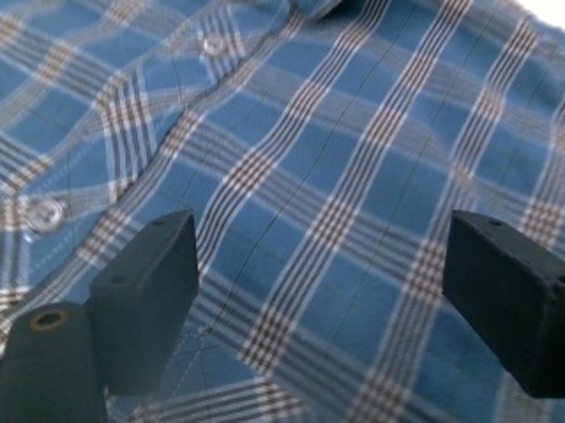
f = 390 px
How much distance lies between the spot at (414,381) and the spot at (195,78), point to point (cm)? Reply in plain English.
They're about 14.1 centimetres apart.
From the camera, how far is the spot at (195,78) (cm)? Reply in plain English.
That's 16.3 centimetres.
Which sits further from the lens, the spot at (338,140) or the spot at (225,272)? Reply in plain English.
I'd go with the spot at (338,140).
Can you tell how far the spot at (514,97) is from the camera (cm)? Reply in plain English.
That's 17.0 centimetres.
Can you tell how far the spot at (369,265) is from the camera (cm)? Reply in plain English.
It's roughly 13.2 centimetres from the lens.
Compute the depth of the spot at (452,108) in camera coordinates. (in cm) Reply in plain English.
The spot at (452,108) sits about 16.3 centimetres away.
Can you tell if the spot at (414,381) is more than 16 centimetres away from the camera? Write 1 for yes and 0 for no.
0
